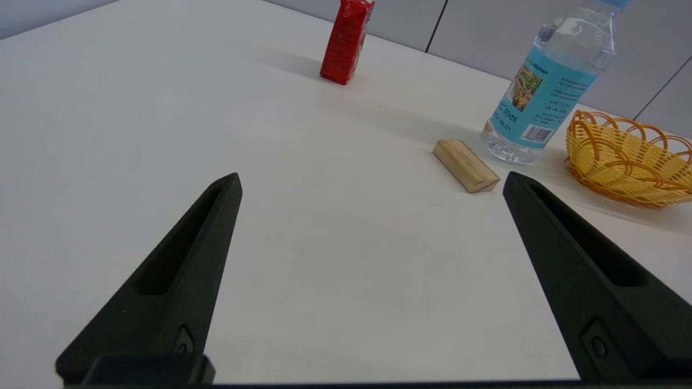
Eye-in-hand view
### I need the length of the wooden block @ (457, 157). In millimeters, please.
The length of the wooden block @ (457, 157) is about 66 mm.

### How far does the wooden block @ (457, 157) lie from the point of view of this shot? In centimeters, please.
The wooden block @ (457, 157) is at a depth of 32.2 cm.

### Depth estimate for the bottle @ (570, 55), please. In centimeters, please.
From where the picture was taken, the bottle @ (570, 55) is about 30.1 cm away.

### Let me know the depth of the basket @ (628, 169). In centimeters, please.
The basket @ (628, 169) sits 33.5 cm from the camera.

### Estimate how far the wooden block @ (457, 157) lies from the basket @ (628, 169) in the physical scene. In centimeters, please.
The real-world distance between the basket @ (628, 169) and the wooden block @ (457, 157) is approximately 17.2 cm.

